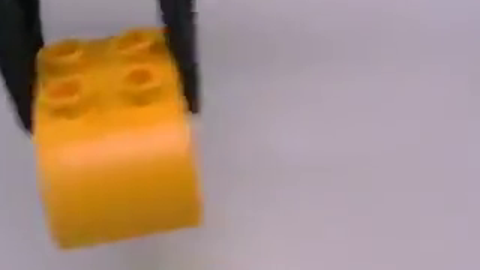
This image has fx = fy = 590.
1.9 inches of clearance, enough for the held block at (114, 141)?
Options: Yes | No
Yes
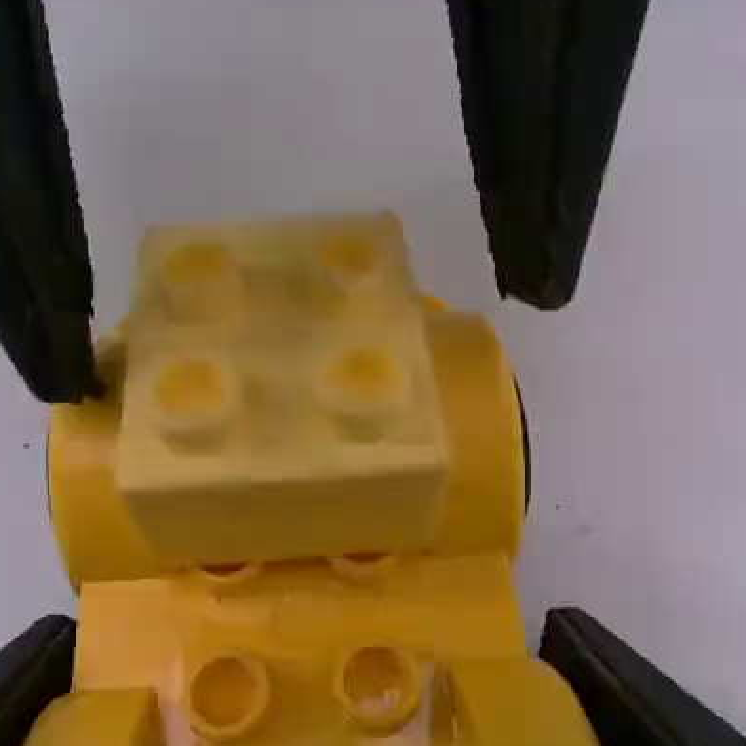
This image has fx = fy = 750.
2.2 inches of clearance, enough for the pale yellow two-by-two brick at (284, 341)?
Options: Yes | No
Yes
